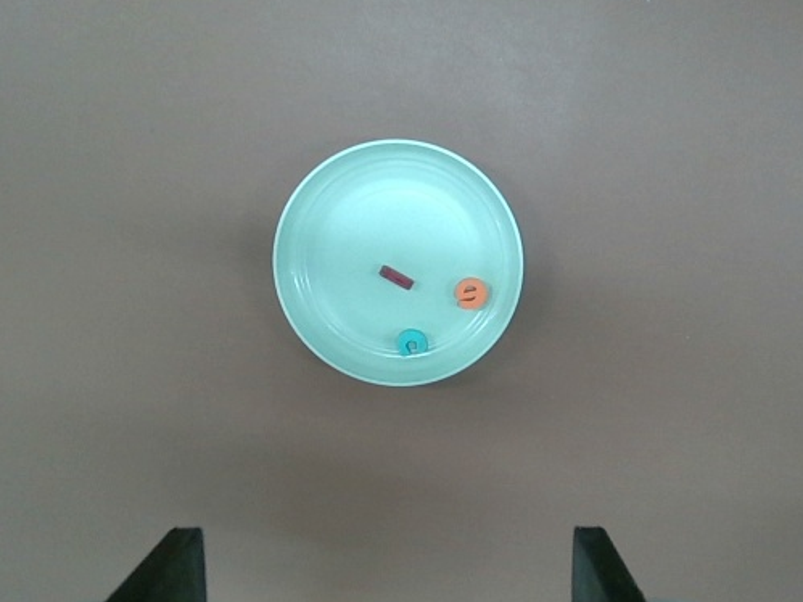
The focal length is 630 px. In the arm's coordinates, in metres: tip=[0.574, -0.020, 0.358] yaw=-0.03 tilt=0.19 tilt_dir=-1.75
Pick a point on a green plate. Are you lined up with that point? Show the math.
Green plate: at (401, 205)
Going straight down, the gripper lands at: (429, 259)
Offset right in the image ≈ -0.020 m
Offset up in the image ≈ 0.044 m
Image right, in the arm's axes = (cos(yaw), sin(yaw)) = (cos(-0.03), sin(-0.03)) = (1.000, -0.030)
Image up, in the arm's axes = (-sin(yaw), cos(yaw)) = (0.030, 1.000)
Move = offset right · image right + offset up · image up = -0.020 · (1.000, -0.030) + 0.044 · (0.030, 1.000) = (-0.019, 0.045) m
Target = tip + move = (0.574, -0.020) + (-0.019, 0.045) = (0.555, 0.025) m
Length of the move = √((-0.019)² + 0.045²) = 0.049 m
Lined up (within 0.02 m)? 0.049 ≥ 0.02, so no
